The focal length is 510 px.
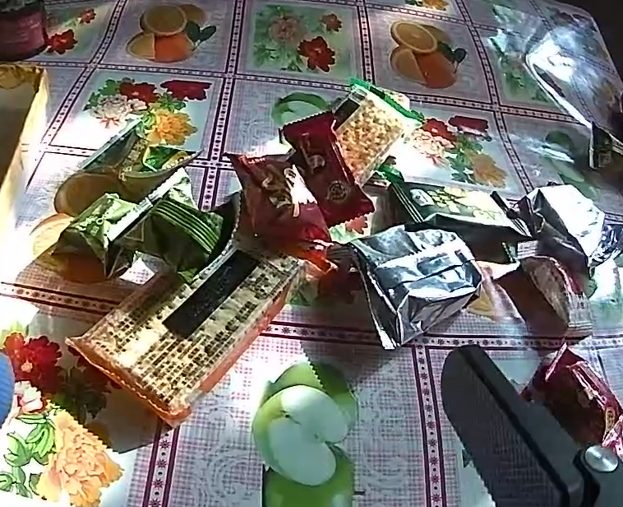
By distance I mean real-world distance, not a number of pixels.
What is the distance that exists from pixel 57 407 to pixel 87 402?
1.4 centimetres

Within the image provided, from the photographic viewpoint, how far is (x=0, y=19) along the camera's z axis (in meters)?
0.343

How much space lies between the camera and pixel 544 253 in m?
0.322

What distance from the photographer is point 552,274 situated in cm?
28.7

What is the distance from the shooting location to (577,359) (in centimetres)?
25.6

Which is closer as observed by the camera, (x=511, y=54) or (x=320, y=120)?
(x=320, y=120)

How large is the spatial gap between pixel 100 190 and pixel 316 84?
0.212m

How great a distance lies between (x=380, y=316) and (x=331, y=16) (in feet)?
1.089

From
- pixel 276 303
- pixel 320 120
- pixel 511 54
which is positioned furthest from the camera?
pixel 511 54

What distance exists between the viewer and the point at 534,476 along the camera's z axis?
0.238 ft

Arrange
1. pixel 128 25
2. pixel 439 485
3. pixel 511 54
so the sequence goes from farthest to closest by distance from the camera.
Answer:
pixel 511 54 → pixel 128 25 → pixel 439 485

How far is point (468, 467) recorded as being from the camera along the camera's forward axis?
0.722 feet

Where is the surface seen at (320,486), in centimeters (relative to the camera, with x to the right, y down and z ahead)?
(0.7, 10.0, 20.3)

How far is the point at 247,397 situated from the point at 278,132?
0.203 metres

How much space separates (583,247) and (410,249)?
0.130m

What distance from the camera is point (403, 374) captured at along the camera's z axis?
25.0cm

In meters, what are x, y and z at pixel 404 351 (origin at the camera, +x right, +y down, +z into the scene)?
(0.050, 0.051, 0.260)

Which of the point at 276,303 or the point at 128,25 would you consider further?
the point at 128,25

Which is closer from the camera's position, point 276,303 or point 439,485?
point 439,485

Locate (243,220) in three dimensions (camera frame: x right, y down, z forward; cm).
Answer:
(-3.6, -1.7, 26.6)

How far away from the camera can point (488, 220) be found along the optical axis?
316 mm

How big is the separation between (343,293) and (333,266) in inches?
0.70

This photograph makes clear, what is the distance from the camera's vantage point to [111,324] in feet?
0.699
